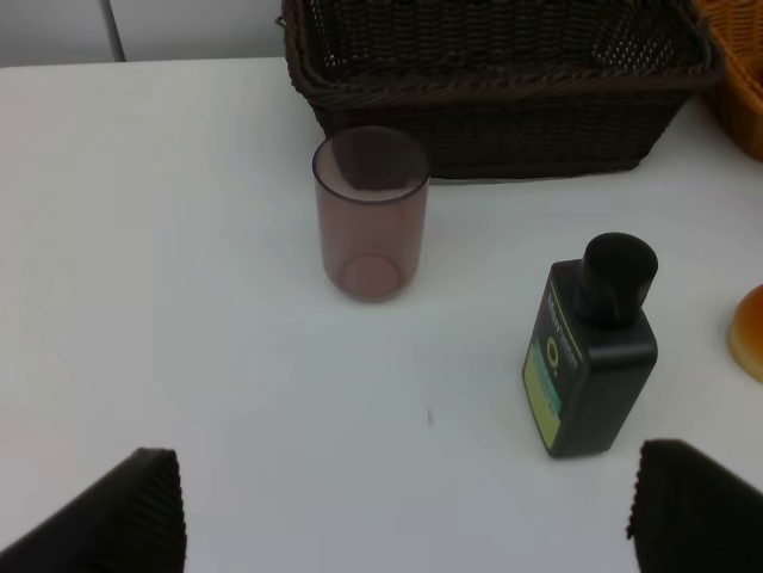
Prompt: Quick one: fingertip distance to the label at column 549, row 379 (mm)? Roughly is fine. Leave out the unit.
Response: 274

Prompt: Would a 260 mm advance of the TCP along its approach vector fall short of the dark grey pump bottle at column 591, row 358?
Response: No

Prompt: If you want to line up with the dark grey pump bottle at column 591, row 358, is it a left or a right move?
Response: right

